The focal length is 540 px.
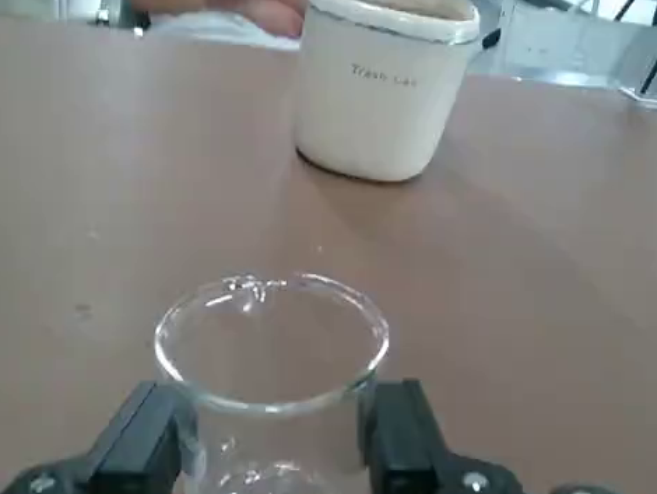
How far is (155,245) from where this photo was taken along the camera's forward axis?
33.4cm

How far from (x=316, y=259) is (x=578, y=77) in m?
2.606

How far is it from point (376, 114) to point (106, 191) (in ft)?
0.661

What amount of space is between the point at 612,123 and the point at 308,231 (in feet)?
1.673

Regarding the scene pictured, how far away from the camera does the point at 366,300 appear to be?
33.0 cm

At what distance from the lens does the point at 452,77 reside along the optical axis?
0.394 m

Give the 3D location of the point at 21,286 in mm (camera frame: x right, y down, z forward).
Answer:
(-165, 21, 286)

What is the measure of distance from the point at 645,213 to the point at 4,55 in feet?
2.077

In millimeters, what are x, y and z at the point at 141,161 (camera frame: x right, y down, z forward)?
(-143, -65, 408)

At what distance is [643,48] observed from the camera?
242.5 centimetres

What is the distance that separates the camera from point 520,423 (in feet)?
0.910

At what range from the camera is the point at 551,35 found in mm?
2442

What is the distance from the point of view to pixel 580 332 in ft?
1.128

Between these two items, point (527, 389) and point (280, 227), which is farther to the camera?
point (280, 227)

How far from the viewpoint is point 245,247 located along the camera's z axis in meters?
0.349

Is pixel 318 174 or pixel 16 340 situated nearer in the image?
pixel 16 340

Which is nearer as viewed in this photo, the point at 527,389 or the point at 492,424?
the point at 492,424

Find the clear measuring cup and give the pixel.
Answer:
[277, 419]
